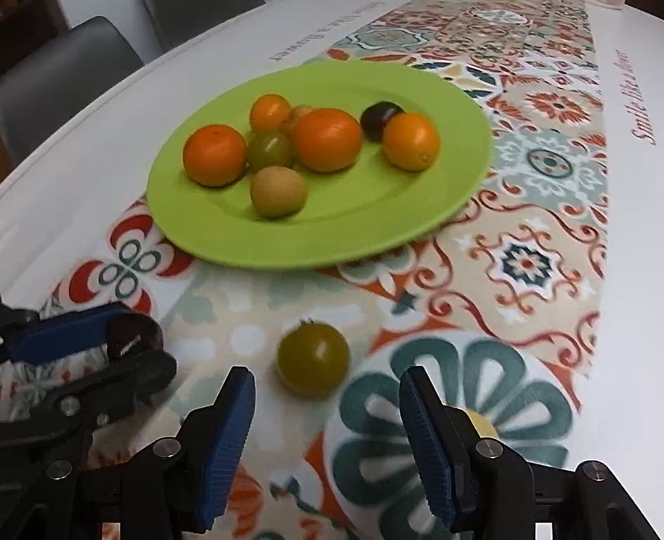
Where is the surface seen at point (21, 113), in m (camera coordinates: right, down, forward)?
(-0.671, -0.342, 0.562)

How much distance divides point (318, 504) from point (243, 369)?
5.7 centimetres

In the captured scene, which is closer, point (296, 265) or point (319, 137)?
point (296, 265)

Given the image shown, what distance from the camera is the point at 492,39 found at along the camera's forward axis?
1.140 feet

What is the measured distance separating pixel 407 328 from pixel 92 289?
181 mm

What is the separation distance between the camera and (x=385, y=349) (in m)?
0.151

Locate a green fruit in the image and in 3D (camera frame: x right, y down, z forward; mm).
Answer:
(312, 359), at (-7, 31, 131)

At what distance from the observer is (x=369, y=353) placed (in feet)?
0.494

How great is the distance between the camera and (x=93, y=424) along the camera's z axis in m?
0.100

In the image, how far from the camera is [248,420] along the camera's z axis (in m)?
0.109

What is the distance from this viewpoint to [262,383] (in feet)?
0.489

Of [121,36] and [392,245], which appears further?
[121,36]

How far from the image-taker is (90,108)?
39.9 cm

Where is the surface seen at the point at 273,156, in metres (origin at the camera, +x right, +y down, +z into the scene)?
(-0.033, -0.064, 0.208)

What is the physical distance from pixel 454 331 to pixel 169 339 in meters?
0.129

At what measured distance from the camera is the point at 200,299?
7.06 inches

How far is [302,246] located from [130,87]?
0.435m

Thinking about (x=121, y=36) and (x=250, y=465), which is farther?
(x=121, y=36)
